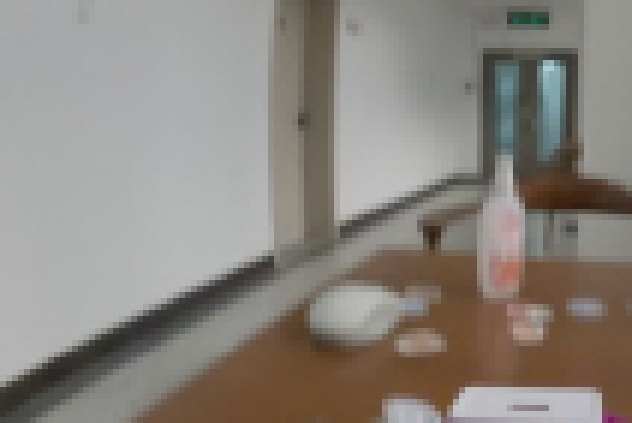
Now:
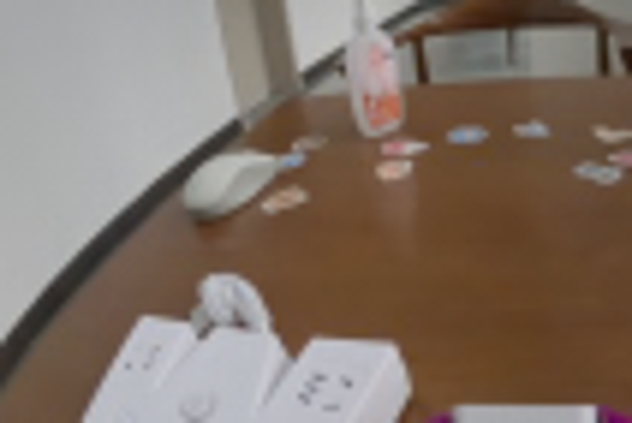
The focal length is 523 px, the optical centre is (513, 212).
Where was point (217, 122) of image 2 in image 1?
[250, 254]
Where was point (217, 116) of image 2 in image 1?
[252, 248]
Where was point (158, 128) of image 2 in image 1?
[195, 242]
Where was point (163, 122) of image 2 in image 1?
[202, 237]
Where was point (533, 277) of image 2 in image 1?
out of view
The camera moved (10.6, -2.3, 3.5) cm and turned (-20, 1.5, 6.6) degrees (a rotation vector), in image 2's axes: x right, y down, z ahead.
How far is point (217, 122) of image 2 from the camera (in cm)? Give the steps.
Match in image 1: (250, 254)
Lens distortion: too large to triangulate
Estimated depth ≈ 272.0 cm
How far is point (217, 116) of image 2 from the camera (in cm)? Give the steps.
Match in image 1: (252, 248)
Lens distortion: too large to triangulate
Estimated depth ≈ 272.2 cm
